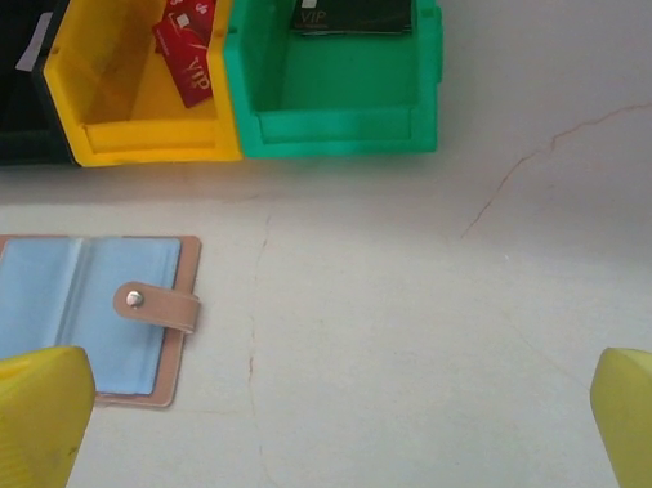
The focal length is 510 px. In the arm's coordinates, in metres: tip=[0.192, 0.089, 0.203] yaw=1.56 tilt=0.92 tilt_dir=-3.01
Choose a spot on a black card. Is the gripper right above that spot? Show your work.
Black card: pixel (353, 3)
Spot straight below the gripper: (410, 411)
Offset right in the picture ≈ -0.025 m
Offset up in the picture ≈ 0.276 m
Picture right, in the arm's axes = (cos(yaw), sin(yaw)) = (cos(1.56), sin(1.56)) = (0.011, 1.000)
Picture up, in the arm's axes = (-sin(yaw), cos(yaw)) = (-1.000, 0.011)
Move = offset right * picture right + offset up * picture up = -0.025 * (0.011, 1.000) + 0.276 * (-1.000, 0.011) = (-0.276, -0.022) m
Target = tip + move = (0.192, 0.089) + (-0.276, -0.022) = (-0.084, 0.067) m
Length of the move = sqrt((-0.276)^2 + (-0.022)^2) = 0.277 m
Lined up (within 0.02 m)? 0.277 >= 0.02, so no
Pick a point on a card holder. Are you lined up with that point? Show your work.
Card holder: pixel (47, 273)
Spot straight below the gripper: (410, 411)
Offset right in the picture ≈ -0.238 m
Offset up in the picture ≈ 0.084 m
Picture right, in the arm's axes = (cos(yaw), sin(yaw)) = (cos(1.56), sin(1.56)) = (0.011, 1.000)
Picture up, in the arm's axes = (-sin(yaw), cos(yaw)) = (-1.000, 0.011)
Move = offset right * picture right + offset up * picture up = -0.238 * (0.011, 1.000) + 0.084 * (-1.000, 0.011) = (-0.087, -0.237) m
Target = tip + move = (0.192, 0.089) + (-0.087, -0.237) = (0.105, -0.148) m
Length of the move = sqrt((-0.087)^2 + (-0.237)^2) = 0.252 m
Lined up (within 0.02 m)? 0.252 >= 0.02, so no
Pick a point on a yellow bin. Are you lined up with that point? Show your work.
Yellow bin: pixel (119, 103)
Spot straight below the gripper: (410, 411)
Offset right in the picture ≈ -0.198 m
Offset up in the picture ≈ 0.206 m
Picture right, in the arm's axes = (cos(yaw), sin(yaw)) = (cos(1.56), sin(1.56)) = (0.011, 1.000)
Picture up, in the arm's axes = (-sin(yaw), cos(yaw)) = (-1.000, 0.011)
Move = offset right * picture right + offset up * picture up = -0.198 * (0.011, 1.000) + 0.206 * (-1.000, 0.011) = (-0.208, -0.196) m
Target = tip + move = (0.192, 0.089) + (-0.208, -0.196) = (-0.016, -0.107) m
Length of the move = sqrt((-0.208)^2 + (-0.196)^2) = 0.286 m
Lined up (within 0.02 m)? 0.286 >= 0.02, so no
